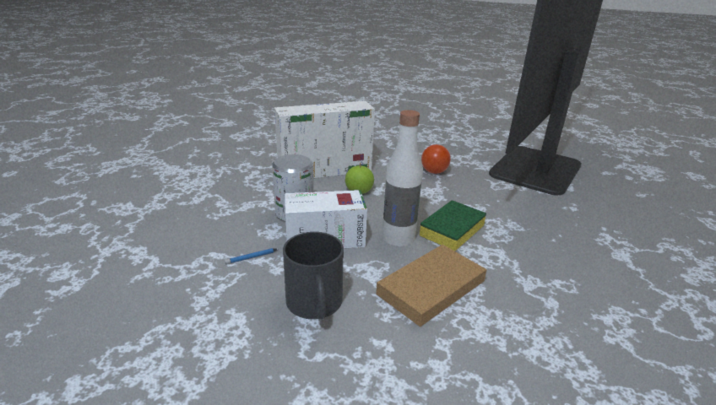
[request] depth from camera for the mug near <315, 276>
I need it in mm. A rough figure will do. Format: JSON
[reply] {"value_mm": 591}
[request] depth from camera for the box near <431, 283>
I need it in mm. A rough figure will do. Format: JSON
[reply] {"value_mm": 668}
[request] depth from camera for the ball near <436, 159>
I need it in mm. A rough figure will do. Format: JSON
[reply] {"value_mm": 1011}
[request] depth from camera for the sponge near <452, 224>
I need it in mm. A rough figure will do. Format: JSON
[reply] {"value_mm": 807}
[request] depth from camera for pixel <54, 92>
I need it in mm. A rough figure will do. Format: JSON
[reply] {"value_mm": 1496}
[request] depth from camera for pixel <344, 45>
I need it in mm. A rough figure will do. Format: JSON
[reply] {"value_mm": 2365}
